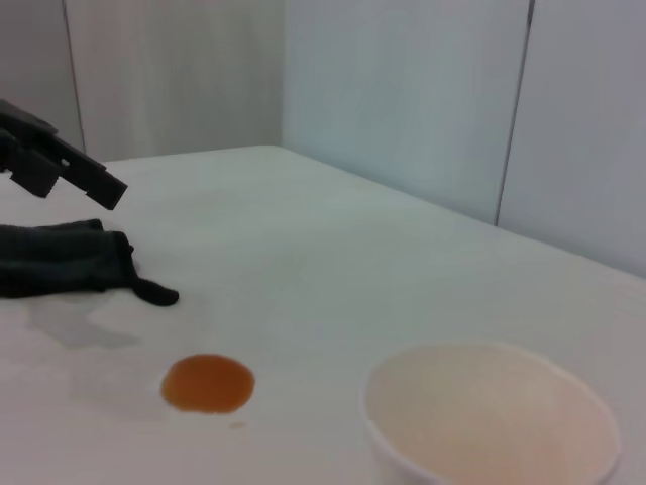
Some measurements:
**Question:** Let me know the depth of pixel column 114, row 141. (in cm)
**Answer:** Close to 168.6 cm.

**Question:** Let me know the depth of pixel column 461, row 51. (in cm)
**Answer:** Close to 57.9 cm.

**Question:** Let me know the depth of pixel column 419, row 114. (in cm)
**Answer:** Close to 63.7 cm.

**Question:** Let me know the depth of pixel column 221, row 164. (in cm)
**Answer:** Close to 74.4 cm.

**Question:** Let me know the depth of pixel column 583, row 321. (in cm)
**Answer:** Close to 40.6 cm.

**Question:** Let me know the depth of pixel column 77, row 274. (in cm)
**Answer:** Close to 41.4 cm.

